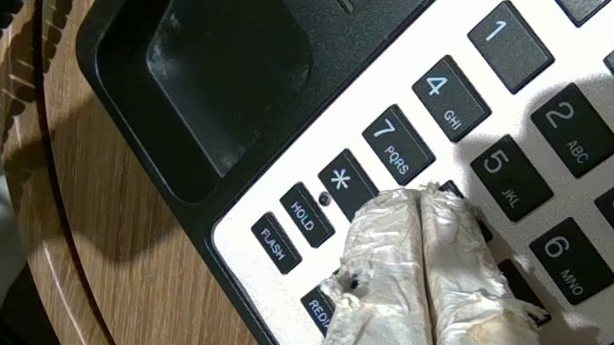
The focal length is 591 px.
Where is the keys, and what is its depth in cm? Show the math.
Location: (510, 179)
Edges: (489, 149), (534, 210)
Size in pixels = √((534 − 489)² + (210 − 149)²) = 76 px
True size ≈ 1.5 cm
Distance from the camera = focal length × true size ÷ size in pixels = 591 × 1.5 ÷ 76 = 11.7 cm
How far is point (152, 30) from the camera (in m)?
0.163
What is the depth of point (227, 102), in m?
0.154
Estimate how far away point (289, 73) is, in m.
0.141
